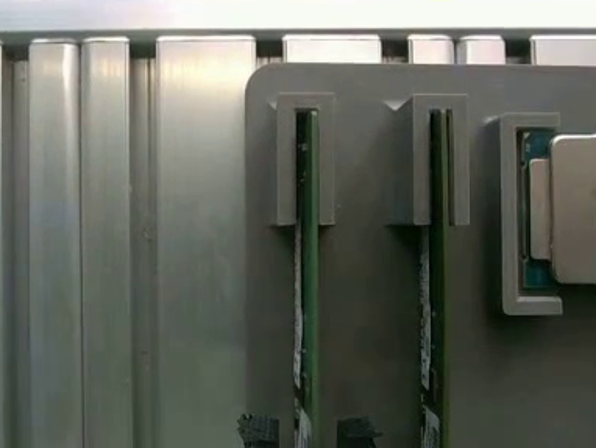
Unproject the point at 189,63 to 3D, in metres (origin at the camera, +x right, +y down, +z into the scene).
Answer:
(-0.034, -0.050, 0.190)

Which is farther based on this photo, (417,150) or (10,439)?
(10,439)

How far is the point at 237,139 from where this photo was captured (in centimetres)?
18.9

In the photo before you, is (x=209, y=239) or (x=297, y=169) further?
(x=209, y=239)

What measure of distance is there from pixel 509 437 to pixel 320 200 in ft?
0.31

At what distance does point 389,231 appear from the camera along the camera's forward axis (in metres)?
0.19

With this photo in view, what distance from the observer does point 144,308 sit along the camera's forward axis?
0.622 feet

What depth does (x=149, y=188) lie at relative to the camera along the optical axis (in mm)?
190

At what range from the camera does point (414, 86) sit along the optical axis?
188 mm

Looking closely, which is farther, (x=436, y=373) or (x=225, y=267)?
(x=225, y=267)

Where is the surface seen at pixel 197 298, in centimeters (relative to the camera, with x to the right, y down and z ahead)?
(-3.1, 2.3, 18.8)

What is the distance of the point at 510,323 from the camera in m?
0.19

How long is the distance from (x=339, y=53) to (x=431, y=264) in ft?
0.24

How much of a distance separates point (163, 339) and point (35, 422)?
0.155ft

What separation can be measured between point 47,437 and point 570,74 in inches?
7.75

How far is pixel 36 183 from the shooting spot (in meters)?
0.19

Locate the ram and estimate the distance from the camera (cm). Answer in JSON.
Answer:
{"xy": [306, 280], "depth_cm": 16.4}

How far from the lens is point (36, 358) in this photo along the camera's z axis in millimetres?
187
